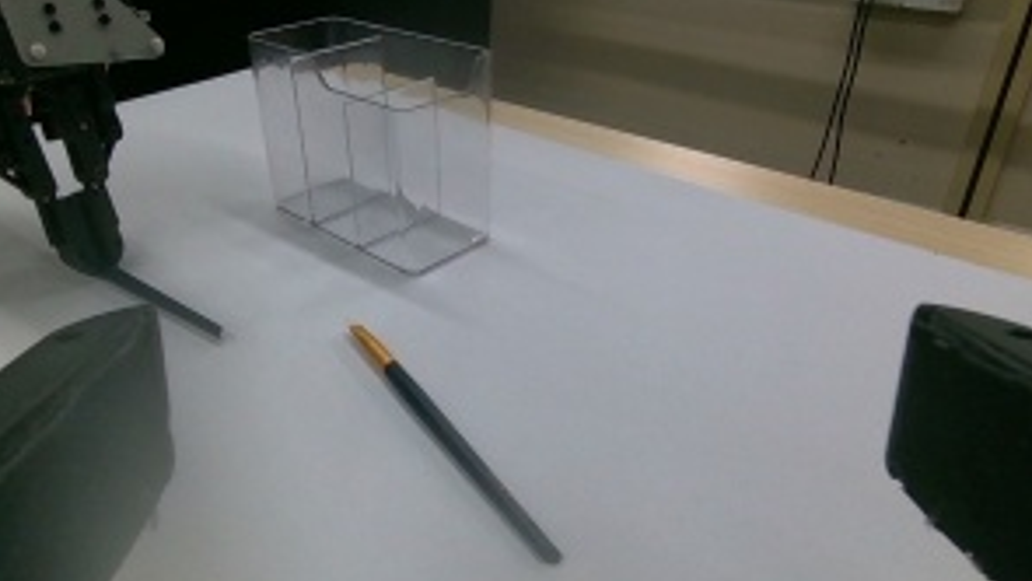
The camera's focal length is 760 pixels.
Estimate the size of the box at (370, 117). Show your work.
Real span ~ 12.9 cm
Endpoints: (370, 26), (370, 257)
Apparent span = 257 - 26 = 231 px
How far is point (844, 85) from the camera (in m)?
1.36
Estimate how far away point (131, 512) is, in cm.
8.0
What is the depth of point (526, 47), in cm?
177.4
